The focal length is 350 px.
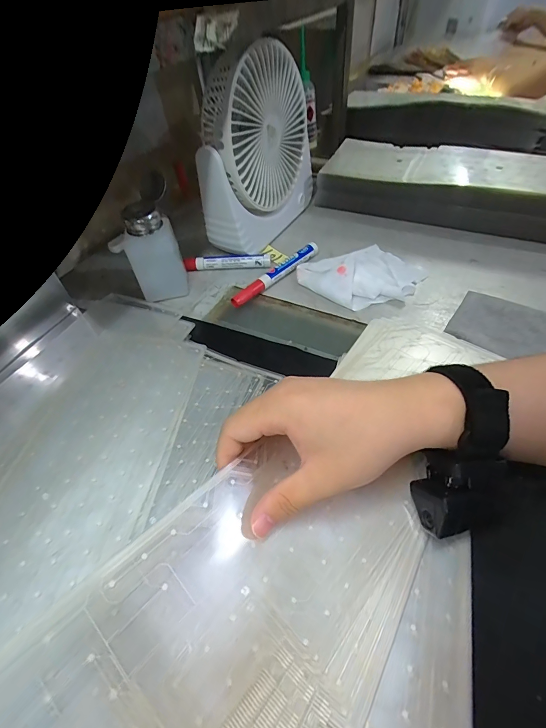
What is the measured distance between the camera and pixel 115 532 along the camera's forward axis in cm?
24.7

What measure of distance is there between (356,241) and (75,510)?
43.8 centimetres

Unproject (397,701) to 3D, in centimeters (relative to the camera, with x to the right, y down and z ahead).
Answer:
(6.5, 17.5, 17.9)

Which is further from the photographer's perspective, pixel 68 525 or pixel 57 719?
pixel 68 525

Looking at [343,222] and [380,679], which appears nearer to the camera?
[380,679]

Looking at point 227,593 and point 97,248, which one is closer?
point 227,593

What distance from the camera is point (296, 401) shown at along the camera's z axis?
209 mm

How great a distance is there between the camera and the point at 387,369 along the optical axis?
1.013 ft

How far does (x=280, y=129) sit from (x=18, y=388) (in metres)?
0.406

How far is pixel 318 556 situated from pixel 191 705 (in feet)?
0.315

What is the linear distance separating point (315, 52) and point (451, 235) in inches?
18.57

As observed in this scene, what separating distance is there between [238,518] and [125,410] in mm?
149

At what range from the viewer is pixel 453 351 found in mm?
317

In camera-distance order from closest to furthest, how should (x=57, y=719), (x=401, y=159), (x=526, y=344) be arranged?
1. (x=57, y=719)
2. (x=526, y=344)
3. (x=401, y=159)

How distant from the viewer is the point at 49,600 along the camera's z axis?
223mm

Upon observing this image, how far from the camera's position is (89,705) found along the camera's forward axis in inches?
6.07

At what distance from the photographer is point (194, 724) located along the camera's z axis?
0.537ft

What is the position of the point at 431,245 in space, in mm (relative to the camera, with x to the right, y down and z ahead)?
(210, -156, 456)

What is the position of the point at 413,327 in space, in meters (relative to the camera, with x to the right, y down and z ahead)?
(0.140, -0.037, 0.346)

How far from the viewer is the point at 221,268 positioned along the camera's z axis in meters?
0.456

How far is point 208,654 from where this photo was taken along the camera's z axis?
17.9 cm

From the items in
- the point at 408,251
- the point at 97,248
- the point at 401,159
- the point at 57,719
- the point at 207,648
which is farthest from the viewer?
the point at 97,248

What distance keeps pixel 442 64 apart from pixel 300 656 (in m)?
1.509
